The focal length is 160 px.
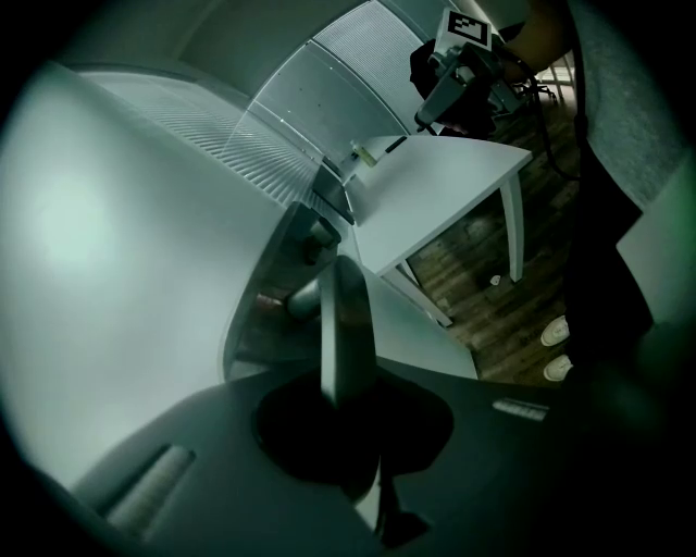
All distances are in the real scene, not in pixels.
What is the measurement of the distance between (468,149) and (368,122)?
2.159 m

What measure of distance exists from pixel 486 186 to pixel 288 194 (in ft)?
1.867

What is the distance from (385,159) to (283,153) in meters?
0.593

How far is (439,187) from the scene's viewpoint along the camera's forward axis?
1.371 ft

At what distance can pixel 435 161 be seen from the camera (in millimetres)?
489

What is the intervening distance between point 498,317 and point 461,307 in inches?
8.65

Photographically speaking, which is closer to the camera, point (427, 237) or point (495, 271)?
point (427, 237)

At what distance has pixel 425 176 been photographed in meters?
0.492

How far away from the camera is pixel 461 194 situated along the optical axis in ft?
1.144

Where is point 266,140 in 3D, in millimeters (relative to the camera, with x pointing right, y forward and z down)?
(-442, 687, -722)

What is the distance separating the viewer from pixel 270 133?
0.825 meters

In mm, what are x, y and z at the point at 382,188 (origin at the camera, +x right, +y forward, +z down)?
(153, 685, -387)

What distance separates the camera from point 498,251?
0.804 metres

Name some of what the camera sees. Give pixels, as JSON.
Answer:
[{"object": "lever", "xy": [346, 317]}]

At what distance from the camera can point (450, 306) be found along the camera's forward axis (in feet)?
2.991

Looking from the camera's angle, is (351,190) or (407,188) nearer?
(407,188)

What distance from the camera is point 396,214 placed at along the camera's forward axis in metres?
0.512
